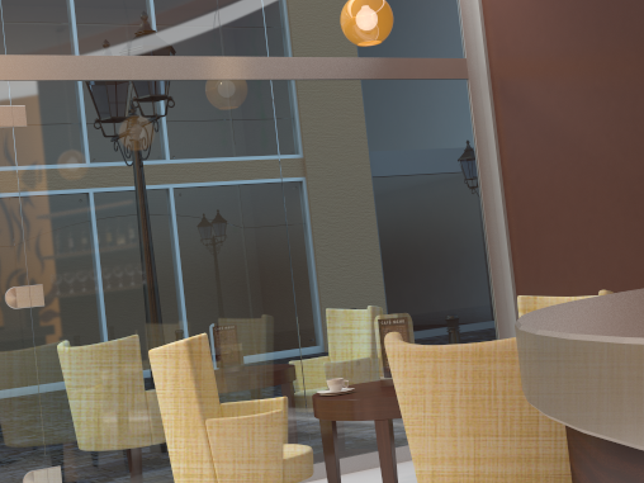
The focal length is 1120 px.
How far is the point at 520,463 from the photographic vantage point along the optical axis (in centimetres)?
295

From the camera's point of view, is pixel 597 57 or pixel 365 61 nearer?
pixel 597 57

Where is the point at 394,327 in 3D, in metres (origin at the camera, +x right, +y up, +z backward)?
(0.34, -0.40, -5.26)

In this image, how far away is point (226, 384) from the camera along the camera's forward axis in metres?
6.69

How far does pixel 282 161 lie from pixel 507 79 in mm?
1740

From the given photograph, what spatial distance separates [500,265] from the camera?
778cm

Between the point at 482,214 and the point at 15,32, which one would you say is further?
the point at 482,214

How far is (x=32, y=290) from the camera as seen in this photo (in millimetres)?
6168

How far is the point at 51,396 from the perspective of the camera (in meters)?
6.17

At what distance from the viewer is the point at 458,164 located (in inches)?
303

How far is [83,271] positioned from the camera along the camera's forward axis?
632 cm

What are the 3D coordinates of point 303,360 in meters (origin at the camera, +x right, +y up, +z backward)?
(-0.11, -0.74, -6.96)

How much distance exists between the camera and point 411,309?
24.3 feet

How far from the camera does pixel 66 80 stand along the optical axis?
6375 mm

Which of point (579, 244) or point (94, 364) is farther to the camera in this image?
point (579, 244)

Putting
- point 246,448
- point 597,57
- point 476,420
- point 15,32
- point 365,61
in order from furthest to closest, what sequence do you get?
point 365,61, point 597,57, point 15,32, point 246,448, point 476,420

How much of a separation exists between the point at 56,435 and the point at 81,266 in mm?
940

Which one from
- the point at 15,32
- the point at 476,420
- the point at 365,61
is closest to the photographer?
the point at 476,420

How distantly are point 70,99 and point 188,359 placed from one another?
2283 mm

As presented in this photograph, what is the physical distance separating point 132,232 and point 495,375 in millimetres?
3882

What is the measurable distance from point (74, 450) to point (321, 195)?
2.19 m

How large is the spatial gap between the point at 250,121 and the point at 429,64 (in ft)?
4.73

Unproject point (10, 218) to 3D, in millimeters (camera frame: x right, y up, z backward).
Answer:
(-1703, 125, -6146)
